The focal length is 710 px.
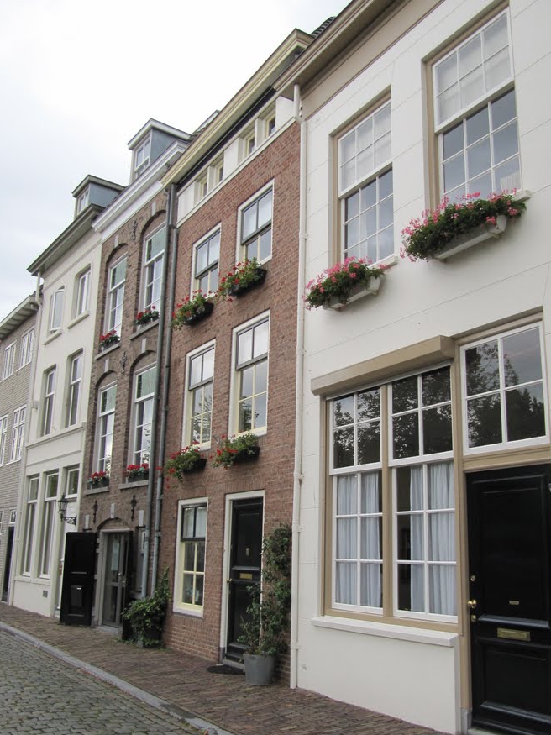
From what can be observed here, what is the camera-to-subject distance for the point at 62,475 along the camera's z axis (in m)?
19.3

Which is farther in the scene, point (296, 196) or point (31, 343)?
point (31, 343)

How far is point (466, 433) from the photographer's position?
23.7ft

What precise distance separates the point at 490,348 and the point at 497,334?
0.56 ft

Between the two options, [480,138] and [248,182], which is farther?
[248,182]

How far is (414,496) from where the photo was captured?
7.83 meters

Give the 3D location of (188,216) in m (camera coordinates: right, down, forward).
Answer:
(-1.82, -3.16, 14.97)

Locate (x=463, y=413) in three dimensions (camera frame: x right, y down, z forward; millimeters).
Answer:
(1950, 481, 7300)

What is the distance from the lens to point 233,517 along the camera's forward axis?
1151 cm

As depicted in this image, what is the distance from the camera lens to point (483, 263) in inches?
287

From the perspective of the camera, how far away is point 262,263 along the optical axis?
11.7 meters

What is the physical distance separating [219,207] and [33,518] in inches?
485

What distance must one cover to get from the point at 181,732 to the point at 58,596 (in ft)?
40.9

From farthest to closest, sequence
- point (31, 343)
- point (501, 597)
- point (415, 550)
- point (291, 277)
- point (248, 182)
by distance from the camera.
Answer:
point (31, 343) > point (248, 182) > point (291, 277) > point (415, 550) > point (501, 597)

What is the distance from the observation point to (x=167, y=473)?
13253mm

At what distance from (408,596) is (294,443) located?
2950mm

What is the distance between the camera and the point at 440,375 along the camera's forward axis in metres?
7.73

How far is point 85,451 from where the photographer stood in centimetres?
1790

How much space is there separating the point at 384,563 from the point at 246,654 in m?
2.75

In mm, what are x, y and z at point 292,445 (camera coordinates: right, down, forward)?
(244, 1108, 9990)

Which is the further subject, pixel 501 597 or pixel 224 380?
pixel 224 380

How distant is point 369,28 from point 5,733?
947 centimetres

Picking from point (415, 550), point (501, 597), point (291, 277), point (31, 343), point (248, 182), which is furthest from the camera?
point (31, 343)
